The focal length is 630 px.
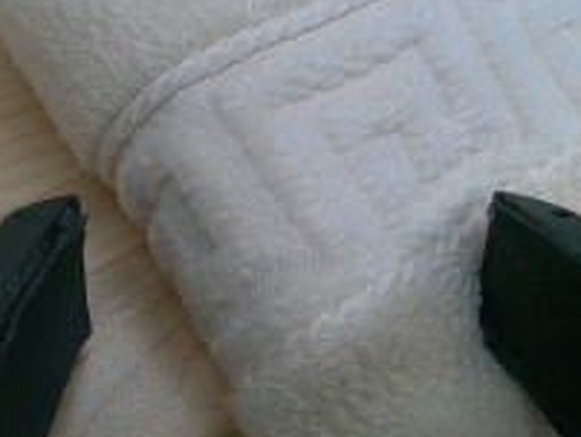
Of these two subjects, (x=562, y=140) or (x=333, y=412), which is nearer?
(x=333, y=412)

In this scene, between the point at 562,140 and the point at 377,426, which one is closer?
the point at 377,426

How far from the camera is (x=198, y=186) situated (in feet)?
0.261

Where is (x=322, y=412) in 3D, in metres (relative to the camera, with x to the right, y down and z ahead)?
(0.004, 0.024, 0.078)

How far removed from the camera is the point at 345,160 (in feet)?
0.284

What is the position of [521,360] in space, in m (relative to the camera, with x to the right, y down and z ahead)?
(0.029, 0.018, 0.085)

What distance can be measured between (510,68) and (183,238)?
0.195ft

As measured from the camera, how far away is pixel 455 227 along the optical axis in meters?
0.092

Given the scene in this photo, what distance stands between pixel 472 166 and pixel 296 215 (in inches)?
1.24

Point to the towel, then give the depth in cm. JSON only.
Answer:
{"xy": [328, 73], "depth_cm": 8.8}

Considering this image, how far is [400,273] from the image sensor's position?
0.084 m

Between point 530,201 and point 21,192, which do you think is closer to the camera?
point 530,201

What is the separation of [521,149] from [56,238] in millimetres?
71

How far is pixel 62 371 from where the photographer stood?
0.276ft

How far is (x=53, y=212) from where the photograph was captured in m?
0.084

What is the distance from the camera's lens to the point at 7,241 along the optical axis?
76 millimetres

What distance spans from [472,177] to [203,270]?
4.3 centimetres

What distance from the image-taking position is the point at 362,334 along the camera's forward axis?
79mm
